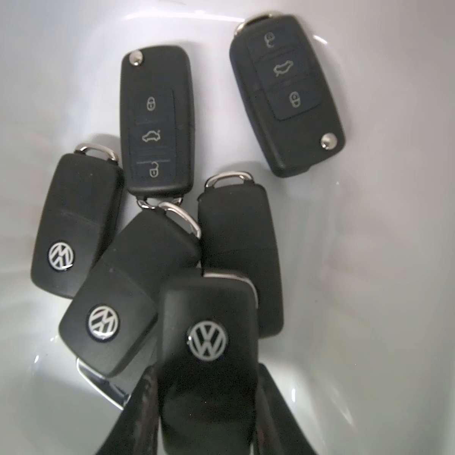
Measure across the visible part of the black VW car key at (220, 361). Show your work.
Actual size ≈ 3.1 cm
Edge pixels: (157, 361), (257, 361)
Size in the image = 257 − 157 = 100 px
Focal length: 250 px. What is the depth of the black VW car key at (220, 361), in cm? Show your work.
Depth = focal length × actual size / size in the image = 250 × 3.1 / 100 = 7.8 cm
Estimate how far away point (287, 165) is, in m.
0.11
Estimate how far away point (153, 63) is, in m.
0.11
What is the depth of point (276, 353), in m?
0.12
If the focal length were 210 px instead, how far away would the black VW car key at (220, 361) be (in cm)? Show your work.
Depth = focal length × actual size / size in the image = 210 × 3.1 / 100 = 6.5 cm
